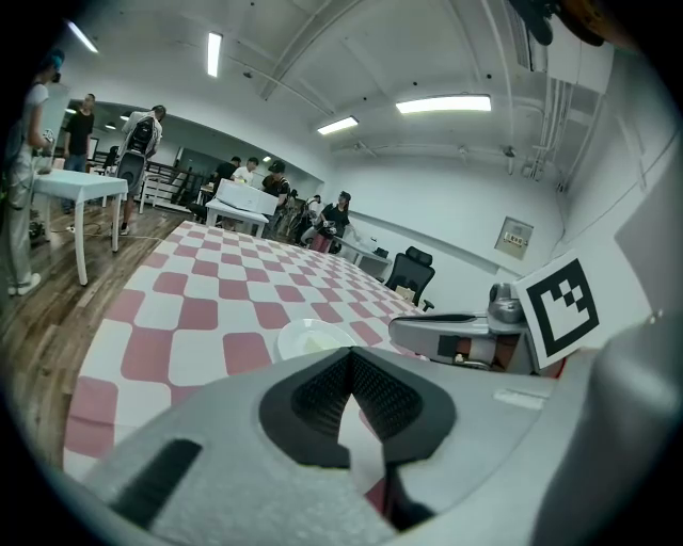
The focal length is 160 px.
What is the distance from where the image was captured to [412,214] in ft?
9.43

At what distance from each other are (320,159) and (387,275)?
404.6 centimetres

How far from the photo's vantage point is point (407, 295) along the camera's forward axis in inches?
68.34

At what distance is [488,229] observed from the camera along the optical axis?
6.531 feet

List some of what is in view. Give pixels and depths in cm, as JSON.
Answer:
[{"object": "plate", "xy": [303, 339], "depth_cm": 27.4}]

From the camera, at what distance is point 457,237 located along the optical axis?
231.5 centimetres

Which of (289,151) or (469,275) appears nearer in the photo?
(469,275)

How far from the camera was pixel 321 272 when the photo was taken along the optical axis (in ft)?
2.26

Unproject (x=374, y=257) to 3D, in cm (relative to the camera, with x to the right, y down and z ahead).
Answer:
(49.8, -23.3, 275.1)

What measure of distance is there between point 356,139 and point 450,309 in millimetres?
4068

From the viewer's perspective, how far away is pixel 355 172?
157.03 inches

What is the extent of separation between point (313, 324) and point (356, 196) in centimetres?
408.2

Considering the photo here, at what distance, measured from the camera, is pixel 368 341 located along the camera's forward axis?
1.163 feet

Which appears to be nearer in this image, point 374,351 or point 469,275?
point 374,351

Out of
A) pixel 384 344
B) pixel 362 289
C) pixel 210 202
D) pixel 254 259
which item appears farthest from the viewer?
pixel 210 202

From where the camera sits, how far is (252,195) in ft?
4.88

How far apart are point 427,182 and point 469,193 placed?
2.690ft

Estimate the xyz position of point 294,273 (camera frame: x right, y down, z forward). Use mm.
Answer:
(-181, 9, 556)
